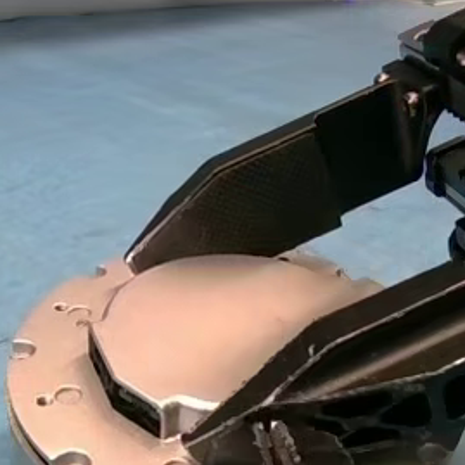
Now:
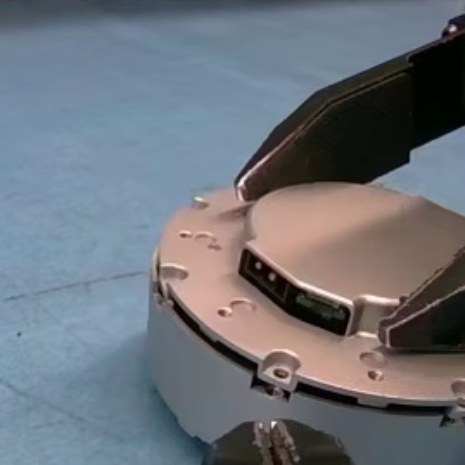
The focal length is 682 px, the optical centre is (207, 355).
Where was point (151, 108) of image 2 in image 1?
[45, 144]
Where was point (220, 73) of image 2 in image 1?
[124, 100]
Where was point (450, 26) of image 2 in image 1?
moved
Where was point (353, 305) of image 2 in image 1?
[164, 408]
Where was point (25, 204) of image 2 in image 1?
out of view
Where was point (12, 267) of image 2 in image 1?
out of view
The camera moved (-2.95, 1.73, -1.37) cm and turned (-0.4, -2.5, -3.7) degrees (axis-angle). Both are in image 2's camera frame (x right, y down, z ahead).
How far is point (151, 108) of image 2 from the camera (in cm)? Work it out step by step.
Match in image 1: (45, 144)
Lens distortion: small
With the camera's turn undone = (45, 144) rotated by (0.4, 2.5, 3.7) degrees = (90, 132)
Parallax in x = 90 - 151 = -61 px
Pixels from centre = 90 - 207 = -117 px
Depth = (focal length * move right - pixels from centre * move ahead) / parallax = (682 * (-2.95) - (-117) * (-1.37)) / (-61) = (-2011.9 - 160.29) / (-61) = -2172.19 / (-61) = 35.6 cm
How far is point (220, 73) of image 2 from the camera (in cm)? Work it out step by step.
Match in image 1: (124, 100)
Lens distortion: small
With the camera's turn undone = (124, 100) rotated by (0.4, 2.5, 3.7) degrees = (171, 92)
Parallax in x = 171 - 220 = -49 px
Pixels from centre = 171 - 207 = -36 px
Depth = (focal length * move right - pixels from centre * move ahead) / parallax = (682 * (-2.95) - (-36) * (-1.37)) / (-49) = (-2011.9 - 49.32) / (-49) = -2061.22 / (-49) = 42.1 cm
